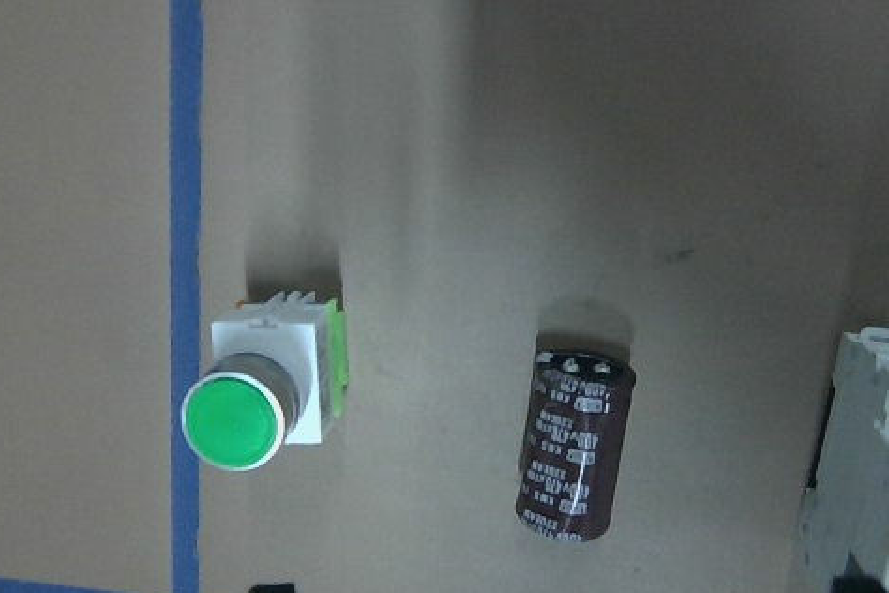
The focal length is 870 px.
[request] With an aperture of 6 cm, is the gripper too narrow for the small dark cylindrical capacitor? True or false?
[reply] False.
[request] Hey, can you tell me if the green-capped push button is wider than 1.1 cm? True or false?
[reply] True.
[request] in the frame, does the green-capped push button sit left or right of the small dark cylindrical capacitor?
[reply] Left.
